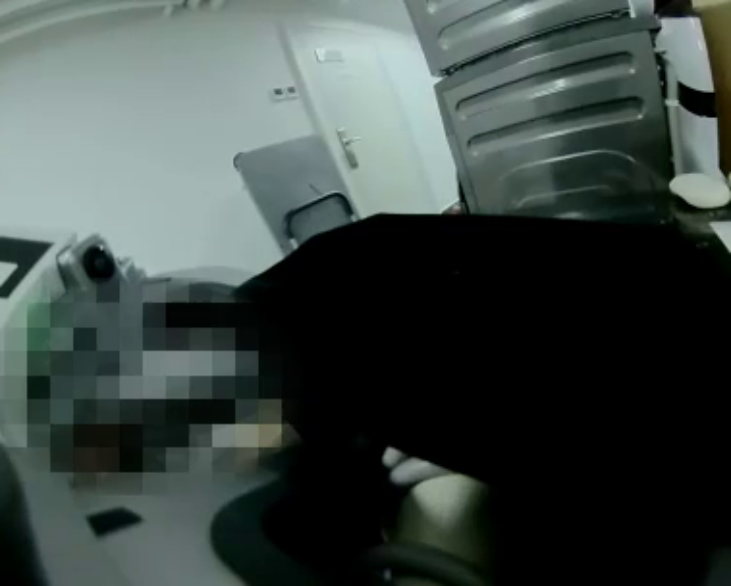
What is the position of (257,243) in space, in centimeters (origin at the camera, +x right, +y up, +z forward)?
(-68.0, 30.0, 184.8)

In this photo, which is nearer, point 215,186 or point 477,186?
point 477,186

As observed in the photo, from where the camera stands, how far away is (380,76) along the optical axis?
8.114 feet

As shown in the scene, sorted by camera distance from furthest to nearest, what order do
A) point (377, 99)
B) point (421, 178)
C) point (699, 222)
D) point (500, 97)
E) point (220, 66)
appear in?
point (421, 178) > point (377, 99) > point (220, 66) > point (500, 97) > point (699, 222)

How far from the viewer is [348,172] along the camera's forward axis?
228.3cm

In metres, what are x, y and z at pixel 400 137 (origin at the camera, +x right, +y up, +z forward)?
(0.275, 1.518, 2.659)

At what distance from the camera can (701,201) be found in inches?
6.58

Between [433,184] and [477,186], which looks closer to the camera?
[477,186]

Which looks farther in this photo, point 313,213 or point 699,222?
point 313,213

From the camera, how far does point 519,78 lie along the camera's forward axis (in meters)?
0.482

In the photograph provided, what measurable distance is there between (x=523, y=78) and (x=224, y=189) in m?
1.706

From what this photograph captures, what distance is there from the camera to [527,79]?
0.473 meters

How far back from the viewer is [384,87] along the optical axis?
2.511m

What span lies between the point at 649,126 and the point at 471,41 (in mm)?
429

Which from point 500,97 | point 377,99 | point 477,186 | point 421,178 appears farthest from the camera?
point 421,178

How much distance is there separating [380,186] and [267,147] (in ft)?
3.639

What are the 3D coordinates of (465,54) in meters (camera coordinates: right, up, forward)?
(0.191, 0.547, 0.525)

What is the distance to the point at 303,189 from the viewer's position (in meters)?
1.817

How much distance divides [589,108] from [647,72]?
0.472 feet

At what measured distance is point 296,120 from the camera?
78.11 inches

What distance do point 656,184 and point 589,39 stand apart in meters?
0.340

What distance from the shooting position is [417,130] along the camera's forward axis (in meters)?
2.821

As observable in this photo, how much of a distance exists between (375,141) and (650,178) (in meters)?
2.386
